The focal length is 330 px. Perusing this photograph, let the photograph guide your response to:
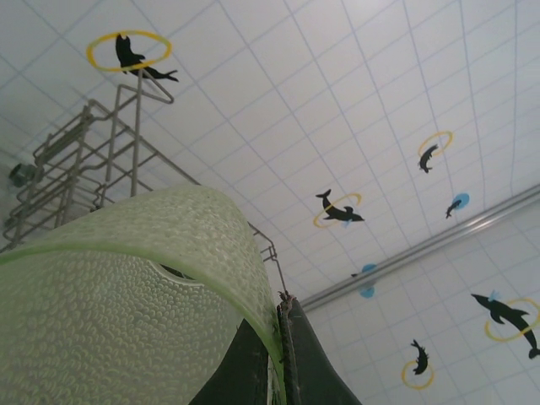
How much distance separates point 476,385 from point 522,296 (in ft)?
0.81

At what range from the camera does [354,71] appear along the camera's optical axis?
53.3cm

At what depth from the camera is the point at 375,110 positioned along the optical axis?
0.60 m

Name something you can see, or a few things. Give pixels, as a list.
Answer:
- pebbled light-green tumbler [127,295]

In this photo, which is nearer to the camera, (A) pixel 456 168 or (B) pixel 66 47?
(B) pixel 66 47

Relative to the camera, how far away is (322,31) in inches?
18.68

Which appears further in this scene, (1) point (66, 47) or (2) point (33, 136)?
(2) point (33, 136)

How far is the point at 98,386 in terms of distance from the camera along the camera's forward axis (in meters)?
0.11

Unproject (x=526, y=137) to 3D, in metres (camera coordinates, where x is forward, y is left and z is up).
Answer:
(0.745, -0.587, 0.152)

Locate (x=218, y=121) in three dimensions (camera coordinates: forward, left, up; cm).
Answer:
(54.3, 8.2, 13.5)

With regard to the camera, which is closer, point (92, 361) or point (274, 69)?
point (92, 361)

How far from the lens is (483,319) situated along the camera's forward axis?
2.717ft

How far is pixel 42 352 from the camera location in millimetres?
109

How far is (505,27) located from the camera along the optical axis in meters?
0.54

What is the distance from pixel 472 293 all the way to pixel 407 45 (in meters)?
0.68

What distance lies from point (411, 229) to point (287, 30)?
0.67 m

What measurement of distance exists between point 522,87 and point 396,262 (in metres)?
0.55

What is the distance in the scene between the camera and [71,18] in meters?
0.39
